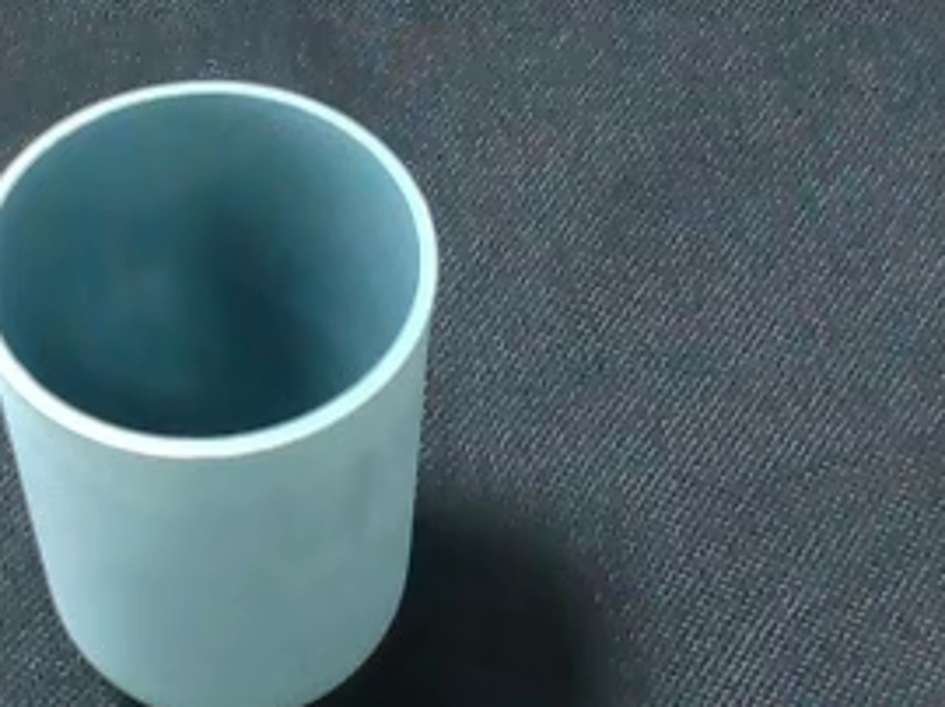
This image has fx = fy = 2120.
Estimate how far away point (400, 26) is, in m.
0.48
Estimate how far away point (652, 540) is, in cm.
40.5
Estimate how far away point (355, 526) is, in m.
0.33
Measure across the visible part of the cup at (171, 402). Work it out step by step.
Real span ≈ 6.3 cm
Edge pixels: (1, 402), (421, 402)
Span in pixels = 421 - 1 = 420 px
